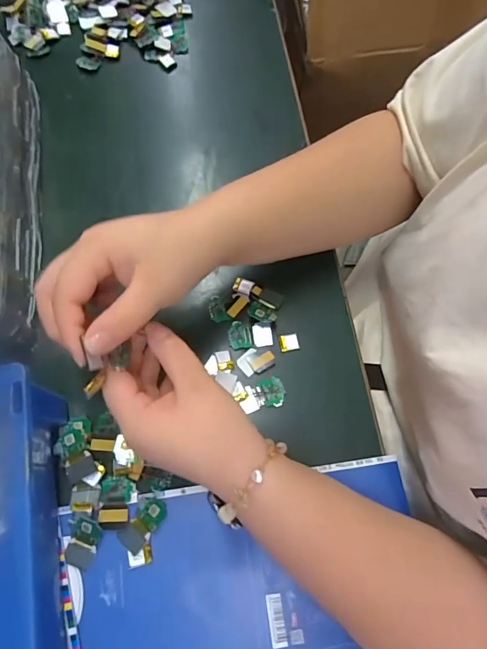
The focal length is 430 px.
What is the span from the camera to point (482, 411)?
0.746 ft

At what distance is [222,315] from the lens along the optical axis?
386 mm

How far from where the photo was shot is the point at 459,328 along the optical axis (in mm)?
248

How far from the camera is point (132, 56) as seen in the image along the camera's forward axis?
50.5cm

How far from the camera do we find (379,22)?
52.6 cm

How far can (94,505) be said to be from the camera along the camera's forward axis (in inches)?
12.76

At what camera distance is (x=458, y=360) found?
246mm

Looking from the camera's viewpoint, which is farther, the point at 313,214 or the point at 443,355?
the point at 313,214

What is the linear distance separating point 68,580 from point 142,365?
163 mm

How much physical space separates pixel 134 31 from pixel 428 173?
0.39 meters

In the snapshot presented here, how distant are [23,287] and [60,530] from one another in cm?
19.4

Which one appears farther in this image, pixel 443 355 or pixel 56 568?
pixel 56 568

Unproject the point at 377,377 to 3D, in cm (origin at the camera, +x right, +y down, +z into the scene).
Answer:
(12.4, 4.9, 39.3)

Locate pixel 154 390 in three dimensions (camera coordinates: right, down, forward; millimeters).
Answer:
(-67, 50, 321)

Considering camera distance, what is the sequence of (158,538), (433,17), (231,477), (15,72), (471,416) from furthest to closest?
(433,17) → (15,72) → (158,538) → (231,477) → (471,416)

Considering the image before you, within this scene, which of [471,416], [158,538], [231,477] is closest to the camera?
[471,416]

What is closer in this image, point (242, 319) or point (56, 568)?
point (56, 568)

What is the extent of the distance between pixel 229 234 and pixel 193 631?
0.29 m

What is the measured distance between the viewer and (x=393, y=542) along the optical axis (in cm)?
26.9

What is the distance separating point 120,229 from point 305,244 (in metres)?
0.15

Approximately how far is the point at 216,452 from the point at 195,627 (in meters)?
0.15

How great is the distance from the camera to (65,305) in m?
0.26

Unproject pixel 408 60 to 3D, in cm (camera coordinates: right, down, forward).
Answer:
(21.0, -33.6, 55.1)
